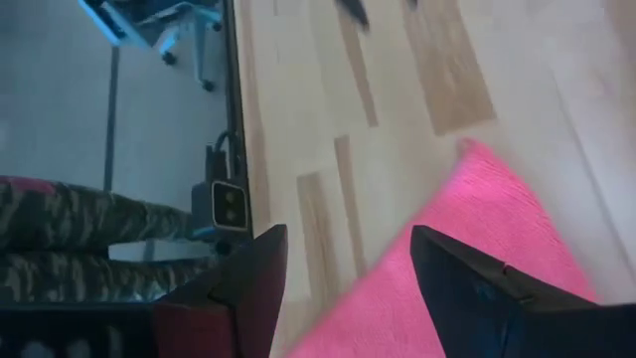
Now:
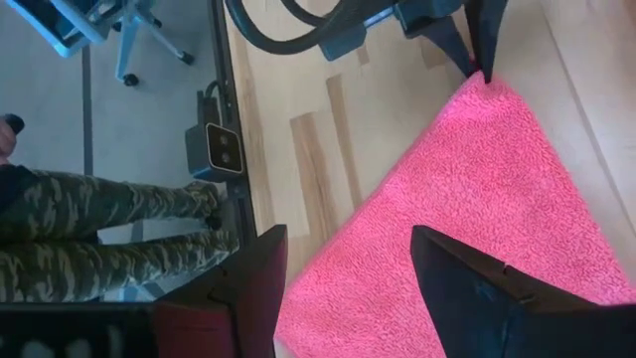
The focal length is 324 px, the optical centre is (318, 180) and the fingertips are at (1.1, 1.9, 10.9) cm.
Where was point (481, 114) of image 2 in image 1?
[485, 193]
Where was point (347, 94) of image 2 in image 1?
[354, 157]
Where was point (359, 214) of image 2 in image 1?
[360, 285]
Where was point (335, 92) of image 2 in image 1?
[342, 154]
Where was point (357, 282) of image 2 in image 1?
[354, 357]
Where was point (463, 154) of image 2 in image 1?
[466, 232]
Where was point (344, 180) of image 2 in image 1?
[348, 245]
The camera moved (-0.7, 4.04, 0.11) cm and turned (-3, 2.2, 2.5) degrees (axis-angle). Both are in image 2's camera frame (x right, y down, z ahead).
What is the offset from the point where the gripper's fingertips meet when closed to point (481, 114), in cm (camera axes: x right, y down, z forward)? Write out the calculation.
Same point in image 1: (485, 193)
Lens distortion: small
Corrected for the turn = (485, 193) rotated by (3, -2.2, -2.5) degrees = (470, 169)
Disparity in y = 169 - 114 = 55 px
Pixels from centre = 169 - 180 = -11 px
Depth = (focal length × move down - pixels from centre × move ahead) / disparity = (324 × 4.04 - (-11) × 0.11) / 55 = (1308.96 - (-1.21)) / 55 = 1310.17 / 55 = 23.8 cm
Right of the camera = (x - centre x) × depth / focal length = (481 - 318) × 23.8 / 324 = 12.0 cm
Down from the camera = (y - centre y) × depth / focal length = (114 - 180) × 23.8 / 324 = -4.8 cm
From the fingertips = (right, down, depth) - fingertips = (12.0, -4.8, 23.8) - (1.1, 1.9, 10.9) = (10.9, -6.7, 12.9) cm
Would closing now pinch that exact spot? no
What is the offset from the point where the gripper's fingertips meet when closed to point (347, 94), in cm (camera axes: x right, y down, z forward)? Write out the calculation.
Same point in image 1: (354, 157)
Lens distortion: small
Corrected for the turn = (354, 157) rotated by (3, -2.2, -2.5) degrees = (340, 139)
Disparity in y = 139 - 94 = 45 px
Pixels from centre = 139 - 180 = -41 px
Depth = (focal length × move down - pixels from centre × move ahead) / disparity = (324 × 4.04 - (-41) × 0.11) / 45 = (1308.96 - (-4.51)) / 45 = 1313.47 / 45 = 29.2 cm
Right of the camera = (x - centre x) × depth / focal length = (347 - 318) × 29.2 / 324 = 2.6 cm
Down from the camera = (y - centre y) × depth / focal length = (94 - 180) × 29.2 / 324 = -7.8 cm
From the fingertips = (right, down, depth) - fingertips = (2.6, -7.8, 29.2) - (1.1, 1.9, 10.9) = (1.5, -9.7, 18.3) cm
Would closing now pinch that exact spot? no
